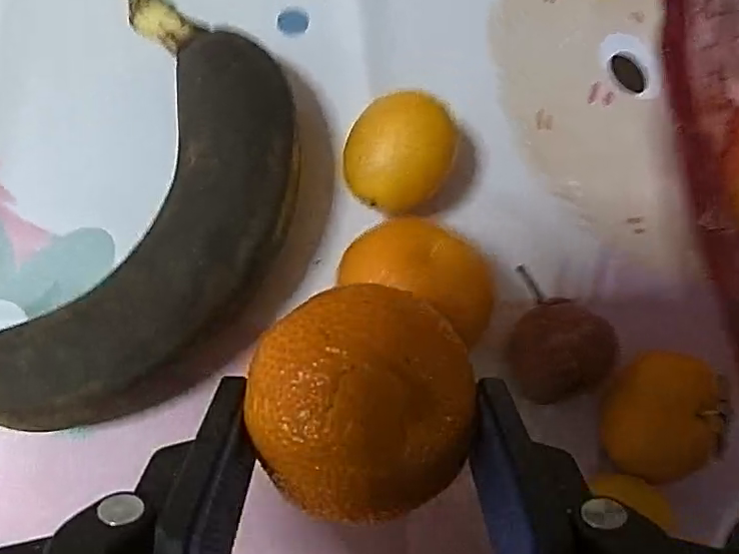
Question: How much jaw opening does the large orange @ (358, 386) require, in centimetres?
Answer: 4.1 cm

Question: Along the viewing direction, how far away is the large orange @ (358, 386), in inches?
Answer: 4.0 in

